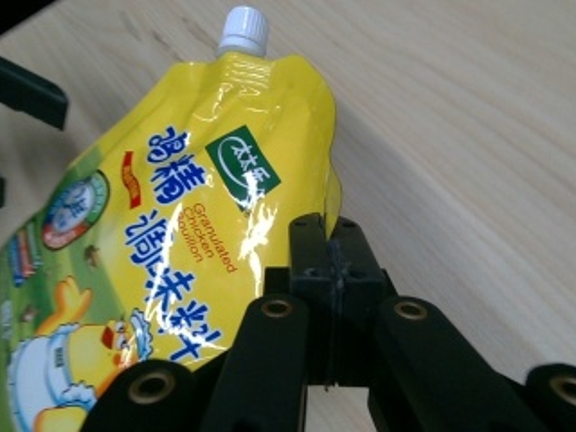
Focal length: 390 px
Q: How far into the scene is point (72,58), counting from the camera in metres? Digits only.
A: 0.290
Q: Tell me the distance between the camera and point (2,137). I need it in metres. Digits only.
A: 0.269
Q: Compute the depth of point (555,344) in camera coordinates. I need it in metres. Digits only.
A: 0.148
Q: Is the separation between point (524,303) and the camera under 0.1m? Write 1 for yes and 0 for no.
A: 0
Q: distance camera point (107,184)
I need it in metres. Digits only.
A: 0.172
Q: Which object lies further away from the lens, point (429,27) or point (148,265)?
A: point (429,27)
